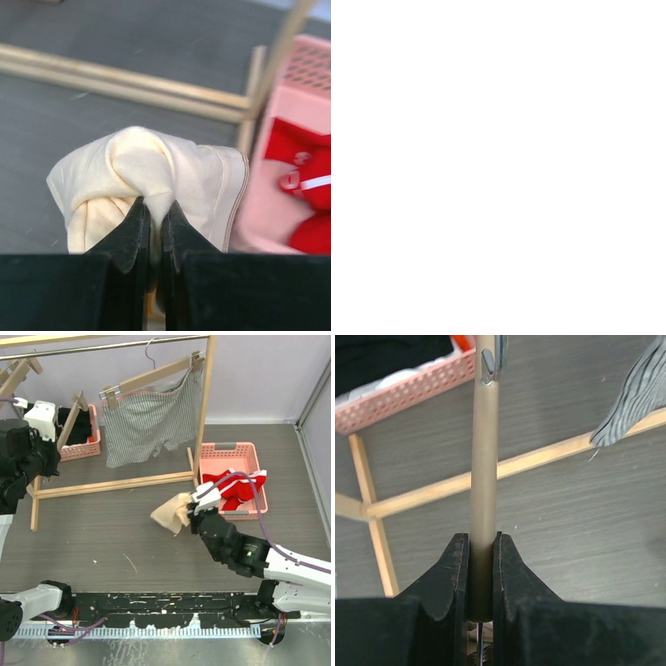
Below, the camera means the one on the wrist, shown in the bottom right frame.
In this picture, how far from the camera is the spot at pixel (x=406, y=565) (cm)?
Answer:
52.2
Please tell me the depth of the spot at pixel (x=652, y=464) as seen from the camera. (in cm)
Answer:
51.7
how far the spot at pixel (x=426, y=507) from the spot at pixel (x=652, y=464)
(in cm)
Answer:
34.6
